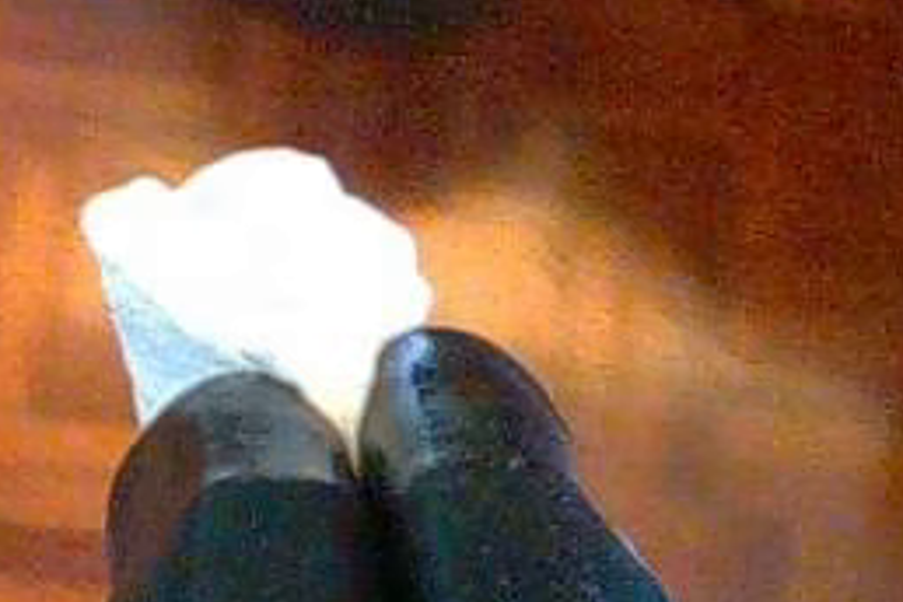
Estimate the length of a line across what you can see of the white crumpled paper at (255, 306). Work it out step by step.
Real span ≈ 2.4 cm
Edges: (122, 345), (418, 260)
Apparent span = √((418 - 122)² + (345 - 260)²) = 308 px
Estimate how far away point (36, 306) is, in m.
0.687
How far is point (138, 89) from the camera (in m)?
0.704
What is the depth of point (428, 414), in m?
0.084
